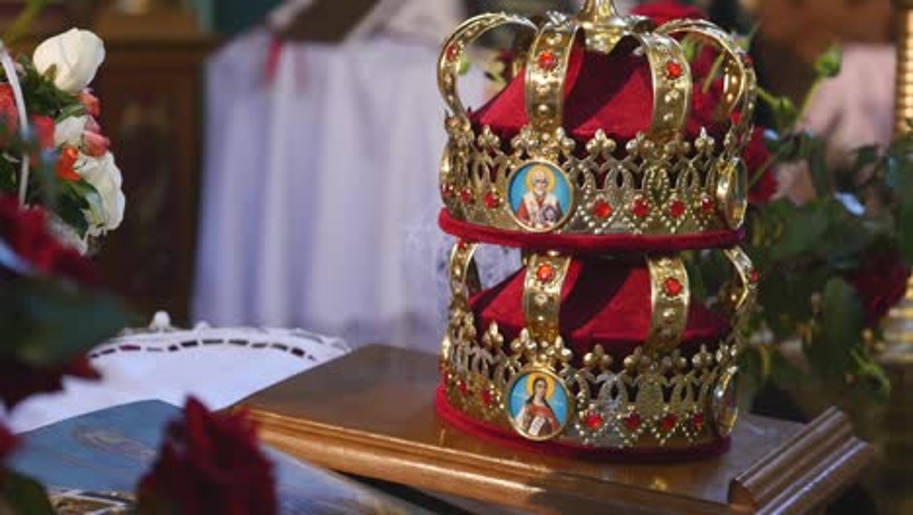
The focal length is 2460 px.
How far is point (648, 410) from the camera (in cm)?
168.5
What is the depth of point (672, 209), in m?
1.669
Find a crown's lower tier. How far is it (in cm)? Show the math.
Location: (595, 352)
Opposite edges: (443, 348), (736, 359)
Size in the image = √((736 − 443)² + (359 − 348)²) = 293 px
Physical size ≈ 20.0 cm
Distance from the camera = focal length × physical size / size in the image = 2460 × 20.0 / 293 = 167.9 cm
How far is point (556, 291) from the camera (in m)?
1.655
